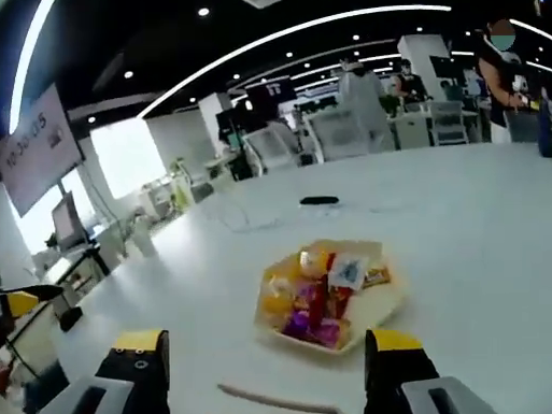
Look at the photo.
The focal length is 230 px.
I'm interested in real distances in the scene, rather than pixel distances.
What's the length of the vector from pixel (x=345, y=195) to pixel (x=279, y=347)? 18.8 in
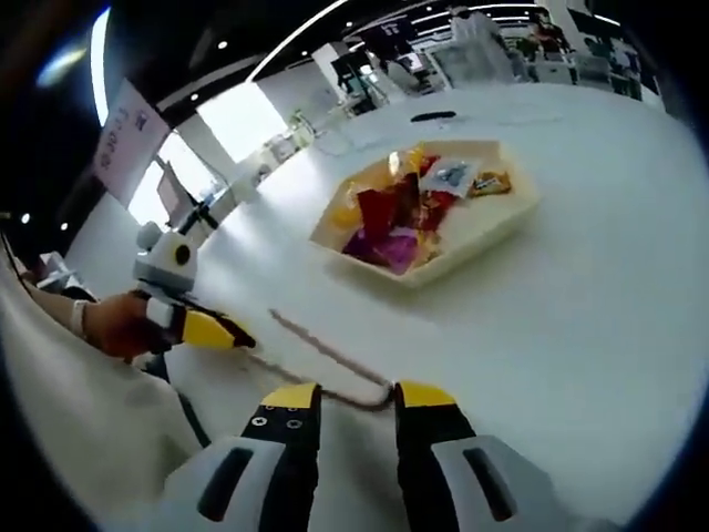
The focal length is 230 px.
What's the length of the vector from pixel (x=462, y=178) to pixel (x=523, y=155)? 4.3 in
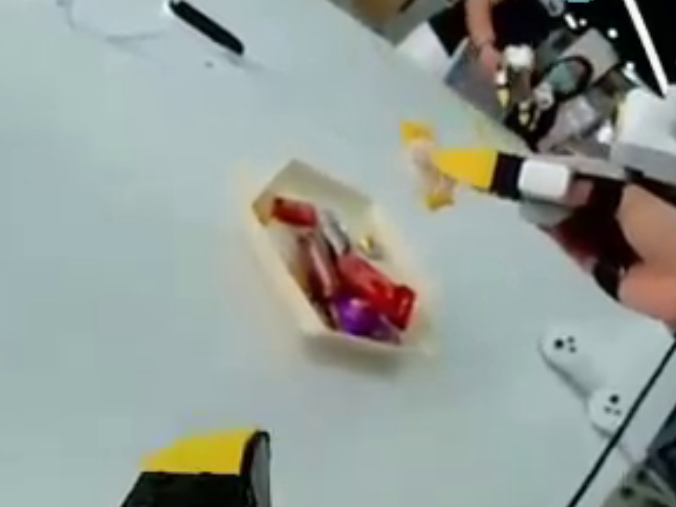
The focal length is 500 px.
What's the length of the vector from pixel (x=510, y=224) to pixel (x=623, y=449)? 20.6 in
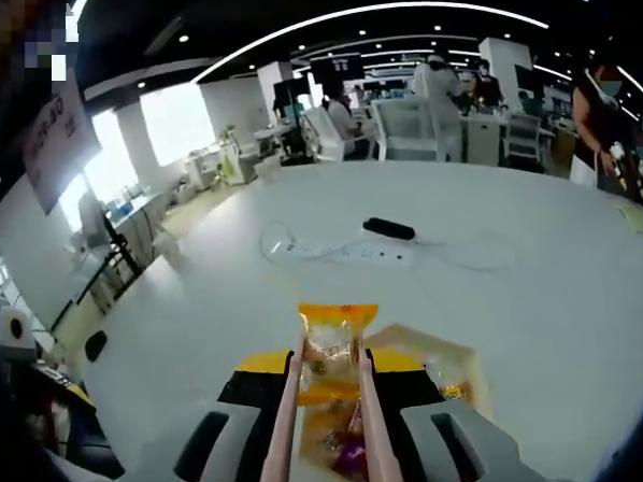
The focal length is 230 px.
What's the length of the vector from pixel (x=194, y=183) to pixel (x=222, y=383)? 183.1 in
